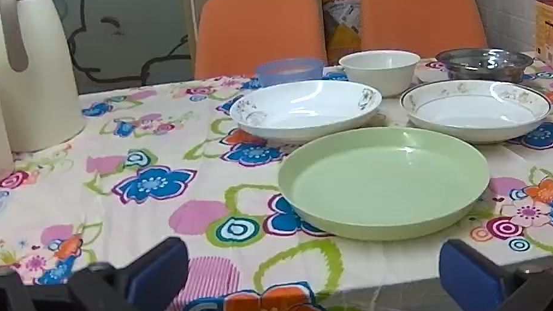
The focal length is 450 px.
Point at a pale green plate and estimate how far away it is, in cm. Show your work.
Location: (380, 181)
Edges: (278, 184), (487, 184)
Apparent size = 487 - 278 = 209 px
Physical size ≈ 17.5 cm
Depth = focal length * physical size / apparent size = 450 * 17.5 / 209 = 37.7 cm
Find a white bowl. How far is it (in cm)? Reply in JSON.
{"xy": [477, 111], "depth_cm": 53.4}
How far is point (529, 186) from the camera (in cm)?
36.0
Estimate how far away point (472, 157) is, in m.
0.389
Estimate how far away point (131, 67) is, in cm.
174.5
